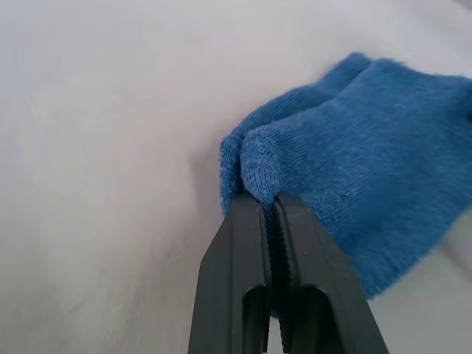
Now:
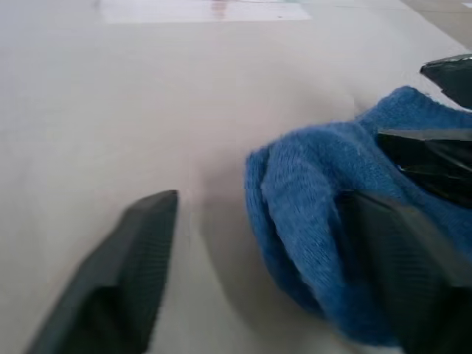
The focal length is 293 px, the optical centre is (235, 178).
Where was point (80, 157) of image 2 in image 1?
[65, 125]
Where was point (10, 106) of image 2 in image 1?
out of view
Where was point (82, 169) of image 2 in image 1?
[69, 136]
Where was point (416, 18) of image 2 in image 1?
out of view
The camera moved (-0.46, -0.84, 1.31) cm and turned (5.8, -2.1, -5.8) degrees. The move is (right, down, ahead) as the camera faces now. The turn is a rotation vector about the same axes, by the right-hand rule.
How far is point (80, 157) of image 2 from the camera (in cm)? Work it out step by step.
In image 1: (65, 125)
Lens distortion: small
Corrected for the turn = (65, 125) rotated by (-5.8, 2.1, 5.8) degrees = (86, 140)
Parallax in y = 140 - 157 = -17 px
Pixels from centre = 140 - 178 = -38 px
Depth = (focal length * move down - pixels from centre * move ahead) / parallax = (293 * (-0.84) - (-38) * 1.31) / (-17) = (-246.12 - (-49.78)) / (-17) = -196.34 / (-17) = 11.5 cm
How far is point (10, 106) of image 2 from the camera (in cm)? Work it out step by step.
In image 1: out of view, so can't triangulate
Estimated depth ≈ 11.6 cm
